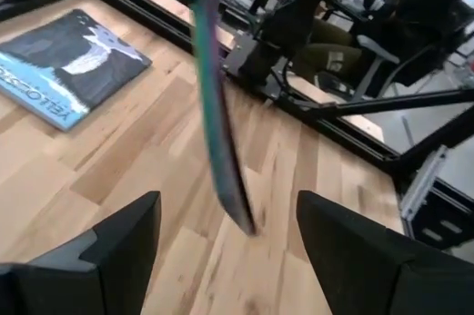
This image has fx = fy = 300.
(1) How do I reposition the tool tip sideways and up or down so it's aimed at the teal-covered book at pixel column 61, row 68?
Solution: 8.4 in to the left / 1.1 in up
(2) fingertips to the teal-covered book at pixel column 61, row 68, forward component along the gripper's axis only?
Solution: Approximately 12.9 in
